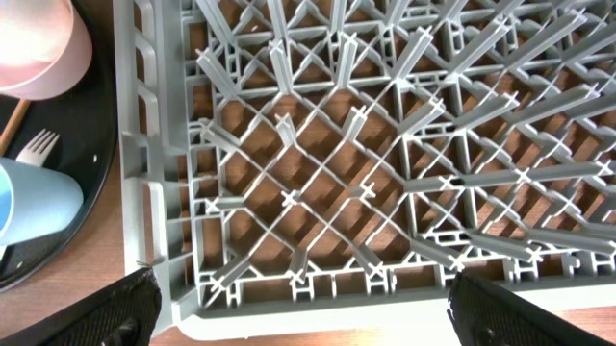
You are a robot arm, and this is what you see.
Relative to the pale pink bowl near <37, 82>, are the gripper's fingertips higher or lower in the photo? Lower.
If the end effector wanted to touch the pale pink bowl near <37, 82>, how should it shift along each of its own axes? 0.231 m left / 0.032 m up / 0.200 m forward.
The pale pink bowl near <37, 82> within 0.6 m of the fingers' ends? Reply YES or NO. YES.
